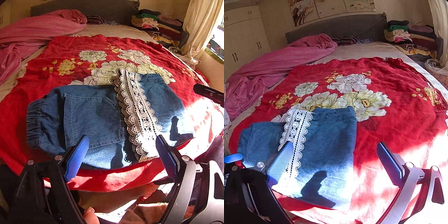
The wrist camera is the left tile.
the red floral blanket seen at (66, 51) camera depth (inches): 14.6
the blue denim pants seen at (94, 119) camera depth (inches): 7.4
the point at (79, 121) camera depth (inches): 6.7
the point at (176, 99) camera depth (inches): 9.6
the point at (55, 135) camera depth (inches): 5.7
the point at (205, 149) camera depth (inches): 8.1
